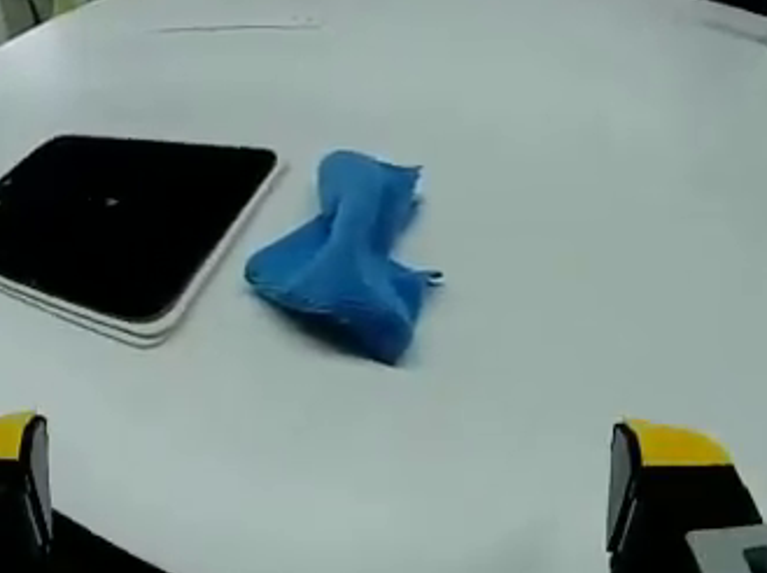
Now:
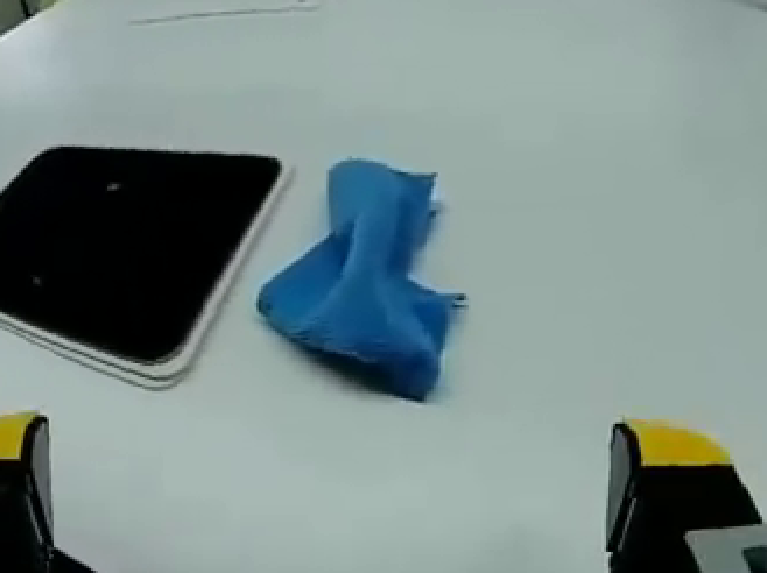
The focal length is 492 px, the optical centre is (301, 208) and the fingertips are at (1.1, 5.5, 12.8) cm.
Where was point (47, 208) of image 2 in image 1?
[52, 186]
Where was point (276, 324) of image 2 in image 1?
[261, 290]
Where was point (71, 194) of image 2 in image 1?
[74, 175]
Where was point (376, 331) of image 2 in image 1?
[351, 292]
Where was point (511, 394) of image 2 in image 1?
[484, 366]
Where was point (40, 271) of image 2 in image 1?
[40, 241]
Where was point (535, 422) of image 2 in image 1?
[507, 394]
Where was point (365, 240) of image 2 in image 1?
[348, 219]
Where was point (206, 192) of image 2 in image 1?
[203, 178]
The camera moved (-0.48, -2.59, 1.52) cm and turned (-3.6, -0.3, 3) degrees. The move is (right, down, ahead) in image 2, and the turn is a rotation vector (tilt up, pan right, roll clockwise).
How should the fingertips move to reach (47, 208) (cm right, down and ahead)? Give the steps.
Match in image 1: (52, 186)
Lens distortion: large, but it has little effect on this depth
With the camera's turn undone = (52, 186) rotated by (3.6, 0.3, -3) degrees = (53, 168)
Parallax in y = 168 − 208 = -40 px
Pixels from centre = 168 − 208 = -40 px
Depth = (focal length × move down − pixels from centre × move ahead) / parallax = (492 × (-2.59) − (-40) × 1.52) / (-40) = (-1274.28 − (-60.8)) / (-40) = -1213.48 / (-40) = 30.3 cm
Right of the camera ≈ -17.4 cm
Down from the camera ≈ 0.0 cm
Offset = (right, down, depth) − fingertips = (-17.4, 0.0, 30.3) − (1.1, 5.5, 12.8) = (-18.5, -5.5, 17.5) cm
Between the fingers? no
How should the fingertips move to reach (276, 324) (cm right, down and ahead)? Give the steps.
Match in image 1: (261, 290)
Lens distortion: small
With the camera's turn undone = (261, 290) rotated by (3.6, 0.3, -3) degrees = (267, 260)
Parallax in y = 260 − 324 = -64 px
Pixels from centre = 260 − 208 = 52 px
Depth = (focal length × move down − pixels from centre × move ahead) / parallax = (492 × (-2.59) − 52 × 1.52) / (-64) = (-1274.28 − 79.04) / (-64) = -1353.32 / (-64) = 21.1 cm
Right of the camera = (x − centre x) × depth / focal length = (276 − 301) × 21.1 / 492 = -1.1 cm
Down from the camera = (y − centre y) × depth / focal length = (324 − 208) × 21.1 / 492 = 5.0 cm
Offset = (right, down, depth) − fingertips = (-1.1, 5.0, 21.1) − (1.1, 5.5, 12.8) = (-2.2, -0.5, 8.3) cm
Between the fingers? no
